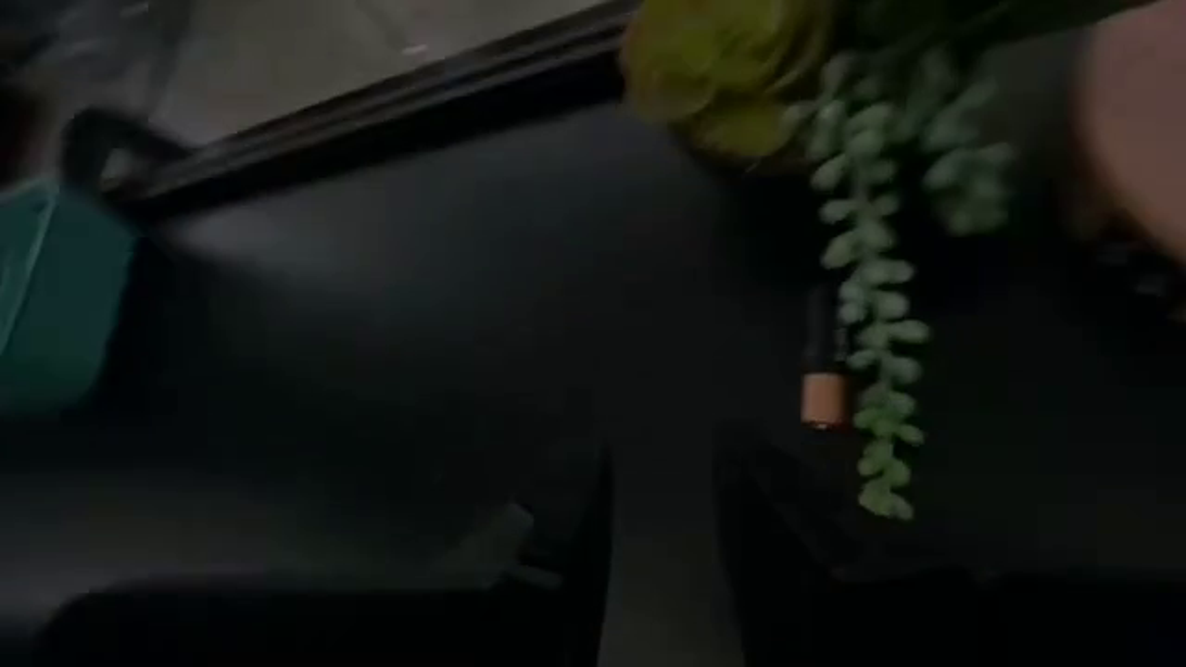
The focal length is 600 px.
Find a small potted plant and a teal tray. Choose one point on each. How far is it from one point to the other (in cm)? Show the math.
Small potted plant: pixel (825, 91), depth ≈ 16.9 cm
Teal tray: pixel (67, 243), depth ≈ 39.2 cm
Difference in the image plane ≈ 41.4 cm
Depth difference = 39.2 - 16.9 = 22.3 cm
Straight-line distance = sqrt(difference in the image plane^2 + depth difference^2) = sqrt(41.4^2 + 22.3^2) = 47.0 cm
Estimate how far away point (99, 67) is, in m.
2.777
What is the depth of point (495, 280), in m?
0.290
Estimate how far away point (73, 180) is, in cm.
44.8
